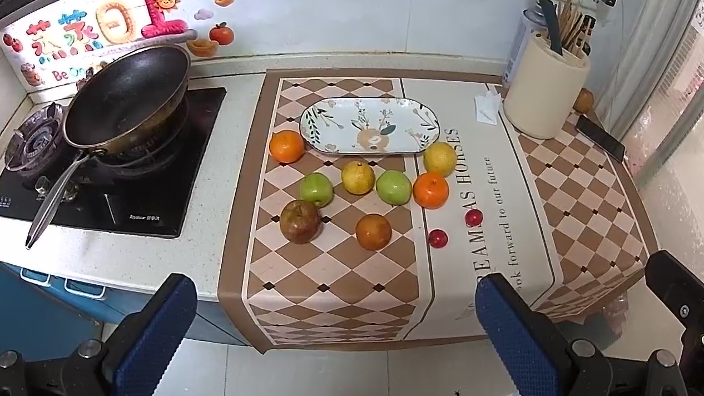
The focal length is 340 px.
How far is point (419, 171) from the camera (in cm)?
62.3
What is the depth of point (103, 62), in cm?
76.1
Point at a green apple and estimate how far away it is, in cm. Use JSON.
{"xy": [395, 188], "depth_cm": 55.1}
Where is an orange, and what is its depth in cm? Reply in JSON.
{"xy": [429, 188], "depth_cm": 55.1}
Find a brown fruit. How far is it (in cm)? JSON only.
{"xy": [299, 218], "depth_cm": 50.5}
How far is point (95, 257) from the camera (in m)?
0.514
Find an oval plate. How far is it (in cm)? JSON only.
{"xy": [346, 125], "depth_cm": 68.5}
